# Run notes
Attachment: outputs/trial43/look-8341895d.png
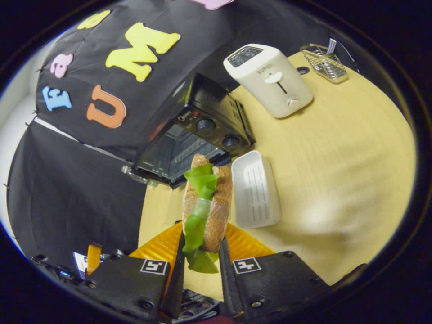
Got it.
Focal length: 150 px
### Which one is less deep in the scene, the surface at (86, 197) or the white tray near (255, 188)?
the white tray near (255, 188)

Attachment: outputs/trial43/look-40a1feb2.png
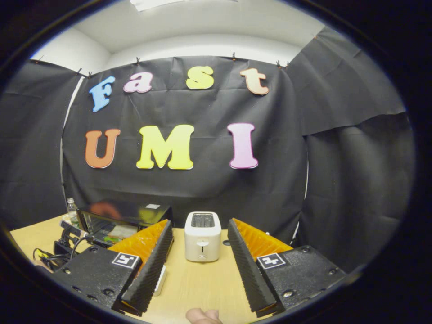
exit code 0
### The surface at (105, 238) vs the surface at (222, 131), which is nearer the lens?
the surface at (105, 238)

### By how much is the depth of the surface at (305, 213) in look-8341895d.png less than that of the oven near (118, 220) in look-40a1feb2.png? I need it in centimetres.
15.5 cm

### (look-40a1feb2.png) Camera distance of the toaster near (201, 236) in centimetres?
40.2 cm

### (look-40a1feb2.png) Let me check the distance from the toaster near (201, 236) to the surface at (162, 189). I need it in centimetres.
48.2 cm

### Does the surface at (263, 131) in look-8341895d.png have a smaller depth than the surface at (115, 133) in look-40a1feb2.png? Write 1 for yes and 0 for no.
1

